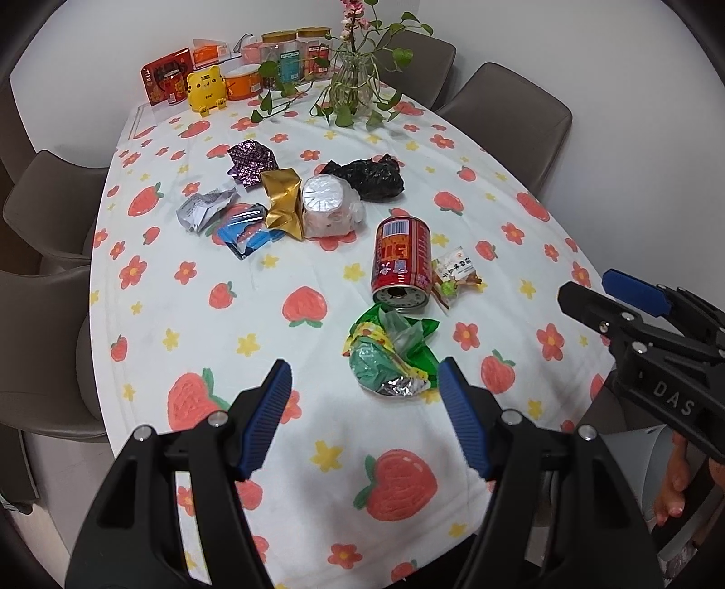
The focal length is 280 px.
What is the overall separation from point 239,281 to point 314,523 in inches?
11.19

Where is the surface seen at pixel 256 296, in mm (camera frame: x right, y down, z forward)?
(-125, 3, 306)

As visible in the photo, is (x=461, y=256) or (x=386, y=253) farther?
(x=461, y=256)

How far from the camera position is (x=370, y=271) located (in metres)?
0.337

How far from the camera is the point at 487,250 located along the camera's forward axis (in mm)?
374

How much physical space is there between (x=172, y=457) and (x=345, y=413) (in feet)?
0.697

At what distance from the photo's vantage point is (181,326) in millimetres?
277

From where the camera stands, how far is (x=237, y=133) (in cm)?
46.5

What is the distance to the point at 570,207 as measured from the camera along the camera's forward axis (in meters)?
0.790

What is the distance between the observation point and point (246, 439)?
7.2cm

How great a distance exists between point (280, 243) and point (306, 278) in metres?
0.065

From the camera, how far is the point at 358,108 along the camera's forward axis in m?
0.499

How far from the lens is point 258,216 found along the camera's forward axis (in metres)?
0.353

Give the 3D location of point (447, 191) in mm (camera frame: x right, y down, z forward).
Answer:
(139, -170, 425)

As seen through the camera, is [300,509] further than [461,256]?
No

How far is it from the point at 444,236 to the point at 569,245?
27.3cm

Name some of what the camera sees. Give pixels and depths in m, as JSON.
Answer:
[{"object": "small snack packet", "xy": [456, 274], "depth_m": 0.305}, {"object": "red can", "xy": [401, 265], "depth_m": 0.268}, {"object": "desk", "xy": [149, 290], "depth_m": 0.292}, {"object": "green wrapper", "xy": [392, 351], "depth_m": 0.228}]

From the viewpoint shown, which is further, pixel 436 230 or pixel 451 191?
pixel 451 191
